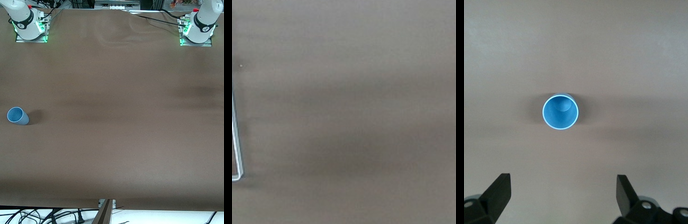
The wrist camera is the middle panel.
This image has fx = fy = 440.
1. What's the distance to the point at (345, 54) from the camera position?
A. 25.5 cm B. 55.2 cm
B
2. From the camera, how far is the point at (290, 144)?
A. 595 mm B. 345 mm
A
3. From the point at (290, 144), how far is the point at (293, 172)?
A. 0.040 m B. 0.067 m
A
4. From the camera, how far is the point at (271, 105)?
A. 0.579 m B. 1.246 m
A
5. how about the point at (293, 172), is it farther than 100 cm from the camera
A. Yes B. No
B
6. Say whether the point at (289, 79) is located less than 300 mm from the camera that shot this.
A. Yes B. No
B
